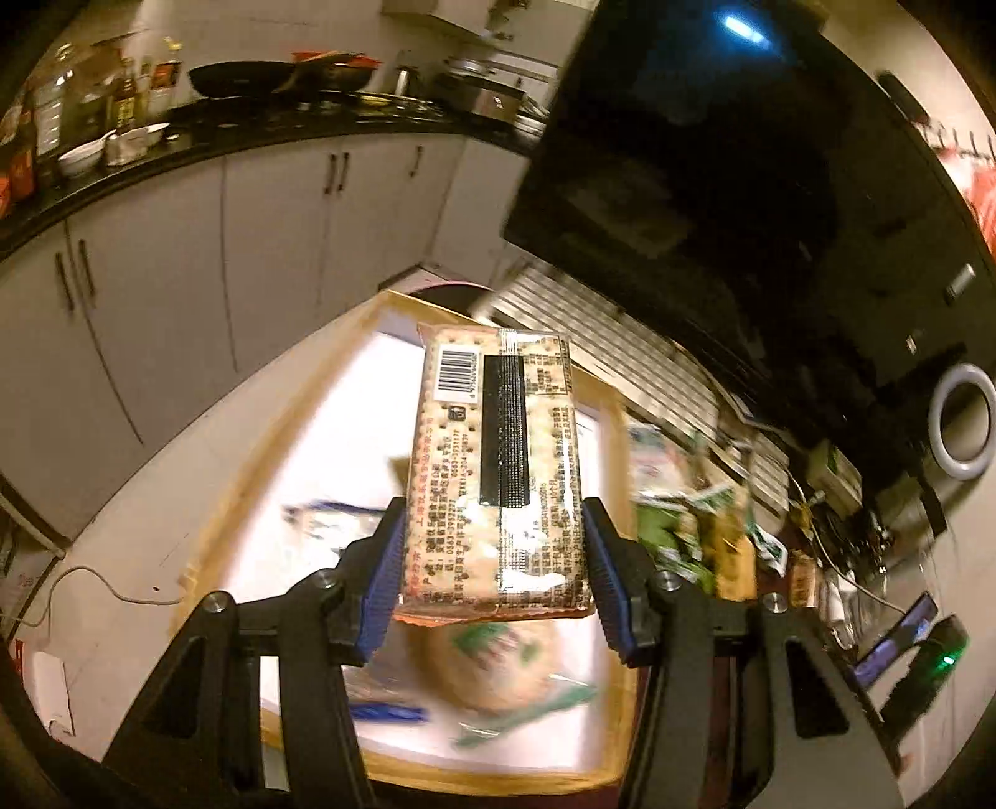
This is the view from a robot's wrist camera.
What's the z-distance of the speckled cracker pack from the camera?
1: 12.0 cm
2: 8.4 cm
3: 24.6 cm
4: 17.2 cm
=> 1
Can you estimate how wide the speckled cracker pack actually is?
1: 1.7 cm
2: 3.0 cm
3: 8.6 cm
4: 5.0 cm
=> 4
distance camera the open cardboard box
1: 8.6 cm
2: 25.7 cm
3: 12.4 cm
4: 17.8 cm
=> 4
